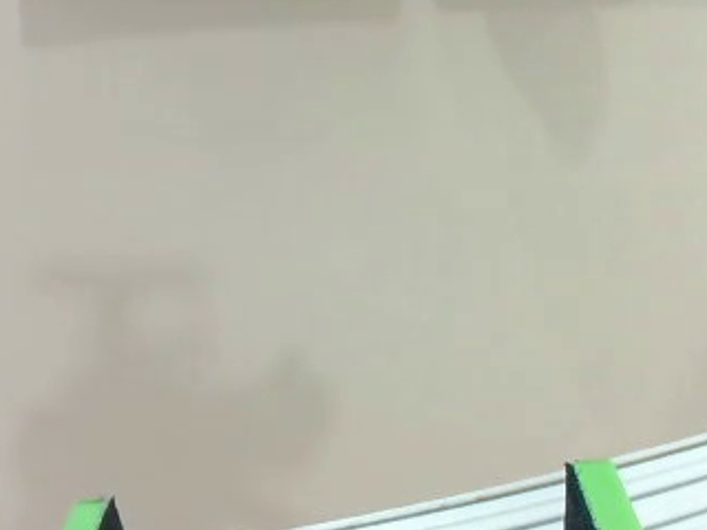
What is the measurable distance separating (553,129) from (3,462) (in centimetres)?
37.2

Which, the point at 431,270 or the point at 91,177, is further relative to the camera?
the point at 431,270

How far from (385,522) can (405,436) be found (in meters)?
0.170

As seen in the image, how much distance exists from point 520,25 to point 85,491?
37.1 centimetres

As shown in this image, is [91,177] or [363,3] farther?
[363,3]

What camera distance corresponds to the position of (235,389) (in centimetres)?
42.9

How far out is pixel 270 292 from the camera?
17.11 inches

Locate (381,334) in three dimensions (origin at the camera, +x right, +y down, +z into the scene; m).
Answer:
(0.015, 0.039, 0.445)

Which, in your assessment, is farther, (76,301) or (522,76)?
(522,76)

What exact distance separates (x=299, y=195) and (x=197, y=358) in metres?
0.105

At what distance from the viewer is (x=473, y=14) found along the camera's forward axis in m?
0.462

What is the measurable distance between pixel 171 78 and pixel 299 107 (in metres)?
0.073

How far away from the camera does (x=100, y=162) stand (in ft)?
1.378

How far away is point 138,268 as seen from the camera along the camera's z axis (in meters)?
0.422

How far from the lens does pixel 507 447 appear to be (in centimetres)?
45.6

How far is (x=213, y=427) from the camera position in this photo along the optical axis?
0.426 m

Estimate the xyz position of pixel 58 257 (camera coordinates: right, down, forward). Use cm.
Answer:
(-15.9, -0.4, 41.4)

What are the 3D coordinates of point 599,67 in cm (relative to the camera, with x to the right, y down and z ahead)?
(15.4, -12.4, 47.6)

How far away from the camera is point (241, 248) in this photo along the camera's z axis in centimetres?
43.3

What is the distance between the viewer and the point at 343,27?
0.447m

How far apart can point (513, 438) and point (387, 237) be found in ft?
0.456
